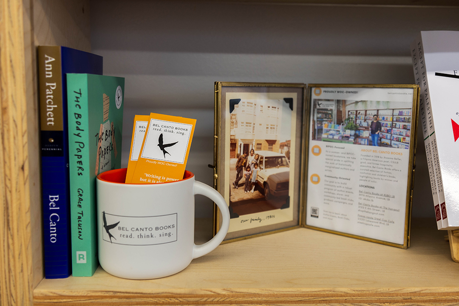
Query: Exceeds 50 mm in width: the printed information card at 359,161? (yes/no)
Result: Yes.
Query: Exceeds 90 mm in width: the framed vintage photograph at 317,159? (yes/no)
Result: Yes.
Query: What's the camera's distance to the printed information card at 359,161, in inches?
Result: 19.2 in.
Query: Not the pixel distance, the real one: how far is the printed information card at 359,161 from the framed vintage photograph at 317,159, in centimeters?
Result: 4.9 cm.
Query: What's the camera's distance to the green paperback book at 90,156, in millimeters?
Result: 399 mm.
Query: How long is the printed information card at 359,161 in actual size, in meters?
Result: 0.162 m.
